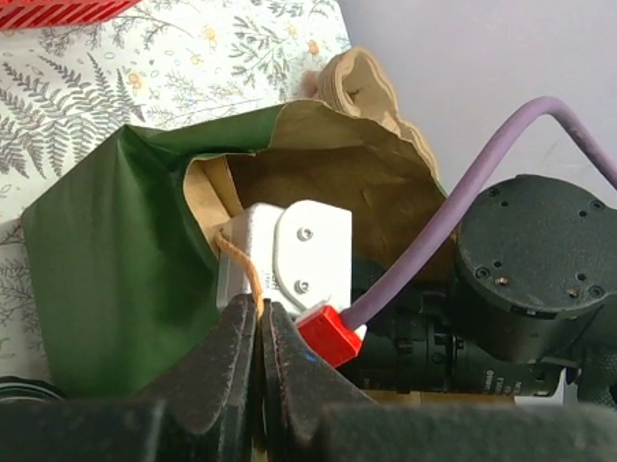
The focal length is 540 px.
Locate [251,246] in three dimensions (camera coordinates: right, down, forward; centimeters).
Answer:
(-2.1, 0.6, 19.4)

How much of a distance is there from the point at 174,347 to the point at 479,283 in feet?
0.459

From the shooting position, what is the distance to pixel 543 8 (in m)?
0.638

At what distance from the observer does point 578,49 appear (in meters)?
0.628

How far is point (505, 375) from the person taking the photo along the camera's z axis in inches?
9.80

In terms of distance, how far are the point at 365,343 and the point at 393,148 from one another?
0.336 feet

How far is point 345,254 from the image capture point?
20.9cm

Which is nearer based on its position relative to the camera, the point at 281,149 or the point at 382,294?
the point at 382,294

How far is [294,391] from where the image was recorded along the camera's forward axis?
8.1cm

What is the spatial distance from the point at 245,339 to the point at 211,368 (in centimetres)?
1.7

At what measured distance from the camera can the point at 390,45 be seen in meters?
0.752

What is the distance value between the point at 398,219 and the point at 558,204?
0.102 meters

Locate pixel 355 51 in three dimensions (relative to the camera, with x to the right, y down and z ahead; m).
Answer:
(0.051, -0.201, 0.612)

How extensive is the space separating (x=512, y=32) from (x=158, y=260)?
57.9cm

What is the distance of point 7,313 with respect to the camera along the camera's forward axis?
34.7 cm

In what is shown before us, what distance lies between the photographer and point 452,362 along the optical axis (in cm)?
25.0

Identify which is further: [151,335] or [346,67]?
[346,67]

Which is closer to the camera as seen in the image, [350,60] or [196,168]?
[196,168]

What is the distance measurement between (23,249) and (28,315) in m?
0.046

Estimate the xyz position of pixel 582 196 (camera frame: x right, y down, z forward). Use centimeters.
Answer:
(9.9, -1.3, 20.3)

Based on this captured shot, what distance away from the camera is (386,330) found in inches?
9.81

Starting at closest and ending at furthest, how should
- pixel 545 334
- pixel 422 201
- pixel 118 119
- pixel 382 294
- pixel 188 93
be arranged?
1. pixel 382 294
2. pixel 545 334
3. pixel 422 201
4. pixel 118 119
5. pixel 188 93

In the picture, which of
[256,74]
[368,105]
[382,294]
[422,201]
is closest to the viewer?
[382,294]
